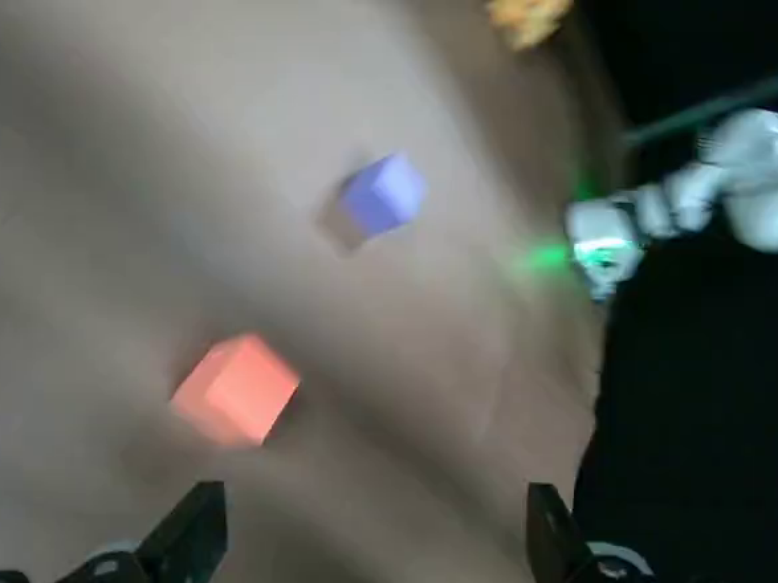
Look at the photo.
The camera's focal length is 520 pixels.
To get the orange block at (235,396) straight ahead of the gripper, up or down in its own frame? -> In the tool frame, pointing straight at the orange block at (235,396) requires the gripper to move down.
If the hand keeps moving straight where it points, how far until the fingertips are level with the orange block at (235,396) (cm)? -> About 23.0 centimeters, forward only.
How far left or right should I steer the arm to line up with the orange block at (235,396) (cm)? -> 12.6 centimeters left to line up with the orange block at (235,396).
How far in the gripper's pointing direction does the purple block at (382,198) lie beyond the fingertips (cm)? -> Close to 33.6 centimeters.
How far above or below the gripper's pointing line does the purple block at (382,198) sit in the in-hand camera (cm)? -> Go 12.6 centimeters up.
